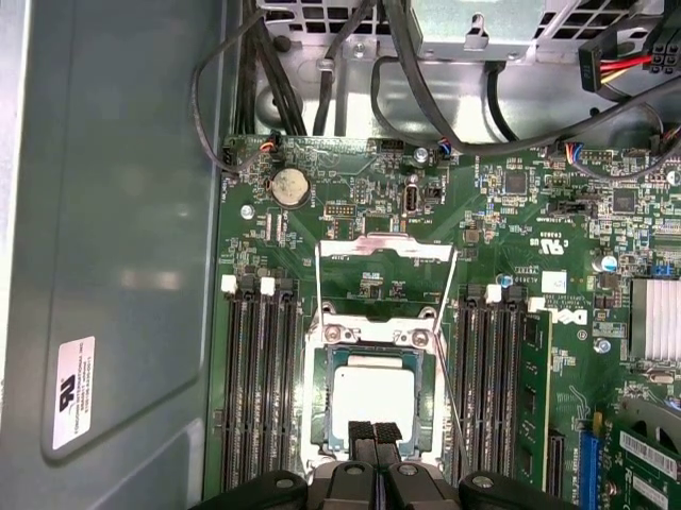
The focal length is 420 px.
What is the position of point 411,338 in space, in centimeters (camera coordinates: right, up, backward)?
(3.7, -4.1, -22.2)

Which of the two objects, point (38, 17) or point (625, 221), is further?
point (625, 221)

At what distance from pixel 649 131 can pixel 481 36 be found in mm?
157

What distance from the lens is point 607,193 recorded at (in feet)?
0.74

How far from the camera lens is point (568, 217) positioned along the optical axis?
226 millimetres

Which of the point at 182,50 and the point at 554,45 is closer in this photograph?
the point at 182,50

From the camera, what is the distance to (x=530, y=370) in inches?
8.17

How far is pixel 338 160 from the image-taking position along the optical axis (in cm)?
23.4

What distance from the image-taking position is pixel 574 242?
0.23 m

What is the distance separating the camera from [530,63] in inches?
9.63

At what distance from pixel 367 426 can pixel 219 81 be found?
195mm

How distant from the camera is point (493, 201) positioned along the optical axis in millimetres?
229

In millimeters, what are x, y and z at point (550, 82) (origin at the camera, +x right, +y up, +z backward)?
(123, 104, -244)

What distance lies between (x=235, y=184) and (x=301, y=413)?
0.434 feet

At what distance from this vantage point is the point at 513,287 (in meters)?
0.21

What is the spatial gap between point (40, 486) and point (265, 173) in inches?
6.67

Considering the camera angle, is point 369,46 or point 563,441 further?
point 369,46
